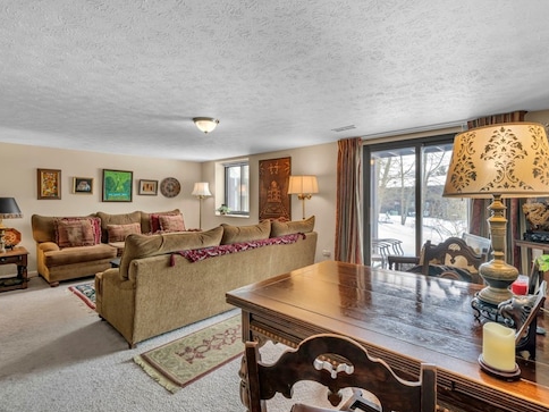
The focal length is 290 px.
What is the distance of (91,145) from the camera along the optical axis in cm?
502

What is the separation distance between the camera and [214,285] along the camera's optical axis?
298 centimetres

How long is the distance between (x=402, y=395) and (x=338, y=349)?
167 millimetres

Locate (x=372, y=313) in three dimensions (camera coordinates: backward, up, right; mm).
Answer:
(-1193, -452, 418)

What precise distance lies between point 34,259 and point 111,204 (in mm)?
1455

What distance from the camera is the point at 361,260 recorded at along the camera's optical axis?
13.8ft

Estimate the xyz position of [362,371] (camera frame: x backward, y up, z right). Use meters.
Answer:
(-0.68, -0.40, 0.21)

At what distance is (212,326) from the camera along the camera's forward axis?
9.54 ft

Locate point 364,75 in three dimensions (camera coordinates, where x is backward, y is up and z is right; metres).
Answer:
(-2.06, 0.98, 0.68)

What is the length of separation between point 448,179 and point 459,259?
1180 mm

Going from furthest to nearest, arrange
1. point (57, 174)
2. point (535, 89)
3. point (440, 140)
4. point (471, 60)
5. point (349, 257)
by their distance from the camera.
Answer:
point (57, 174), point (349, 257), point (440, 140), point (535, 89), point (471, 60)

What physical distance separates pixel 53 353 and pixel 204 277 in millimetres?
1261

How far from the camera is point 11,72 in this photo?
2150mm

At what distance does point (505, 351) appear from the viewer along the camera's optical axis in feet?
2.49

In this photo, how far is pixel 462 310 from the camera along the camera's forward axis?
1.19m

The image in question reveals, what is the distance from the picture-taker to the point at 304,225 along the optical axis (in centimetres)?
402

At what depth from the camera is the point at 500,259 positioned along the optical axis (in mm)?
1089

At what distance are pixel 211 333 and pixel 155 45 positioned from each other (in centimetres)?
238

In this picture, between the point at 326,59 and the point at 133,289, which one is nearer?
the point at 326,59

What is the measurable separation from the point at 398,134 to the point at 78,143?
196 inches

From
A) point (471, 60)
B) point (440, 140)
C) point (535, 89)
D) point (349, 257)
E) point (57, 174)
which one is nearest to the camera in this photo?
point (471, 60)

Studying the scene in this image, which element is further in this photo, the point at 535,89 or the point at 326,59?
the point at 535,89

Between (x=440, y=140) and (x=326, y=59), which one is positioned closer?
(x=326, y=59)
